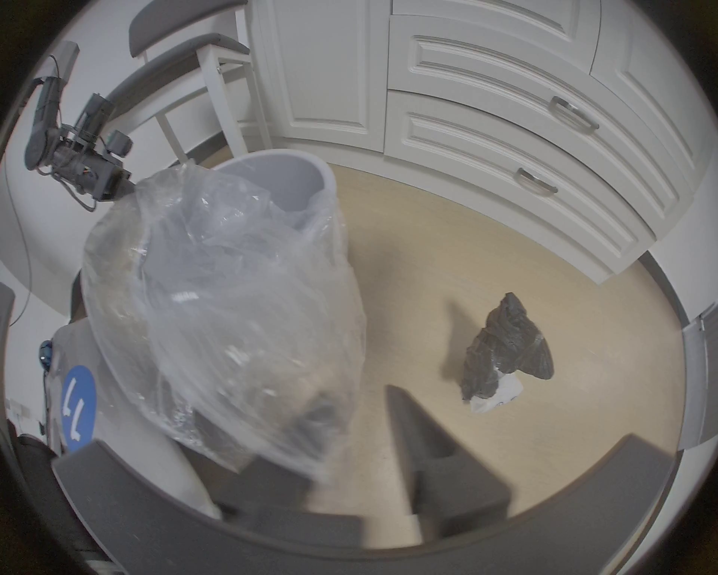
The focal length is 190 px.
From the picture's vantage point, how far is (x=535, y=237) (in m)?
0.42

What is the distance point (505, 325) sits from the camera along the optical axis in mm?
187

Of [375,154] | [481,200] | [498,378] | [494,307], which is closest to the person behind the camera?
[498,378]

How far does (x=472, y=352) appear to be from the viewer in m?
0.24

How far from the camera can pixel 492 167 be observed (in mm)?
361

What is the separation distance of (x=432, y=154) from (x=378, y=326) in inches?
17.50

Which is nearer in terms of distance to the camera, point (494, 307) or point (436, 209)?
point (494, 307)

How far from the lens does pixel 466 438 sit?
9.47 inches

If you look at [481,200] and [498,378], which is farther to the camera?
[481,200]

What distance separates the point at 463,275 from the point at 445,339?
0.15m

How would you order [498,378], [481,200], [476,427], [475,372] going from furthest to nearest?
[481,200], [476,427], [475,372], [498,378]

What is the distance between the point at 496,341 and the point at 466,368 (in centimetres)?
6.5

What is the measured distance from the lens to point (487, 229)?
45.5 centimetres

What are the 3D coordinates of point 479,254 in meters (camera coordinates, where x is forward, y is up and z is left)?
(0.415, 0.081, -0.289)

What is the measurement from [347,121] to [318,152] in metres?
0.18

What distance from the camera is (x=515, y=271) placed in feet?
1.29

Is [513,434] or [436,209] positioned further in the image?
[436,209]

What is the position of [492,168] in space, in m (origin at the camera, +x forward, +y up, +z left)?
(0.362, 0.287, -0.320)

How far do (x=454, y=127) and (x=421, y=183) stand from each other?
7.56 inches

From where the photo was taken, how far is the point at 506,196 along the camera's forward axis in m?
0.39

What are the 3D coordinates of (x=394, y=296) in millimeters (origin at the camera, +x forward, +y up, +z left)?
(369, -16, -69)

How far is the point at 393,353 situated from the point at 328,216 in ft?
0.85

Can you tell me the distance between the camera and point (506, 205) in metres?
0.41
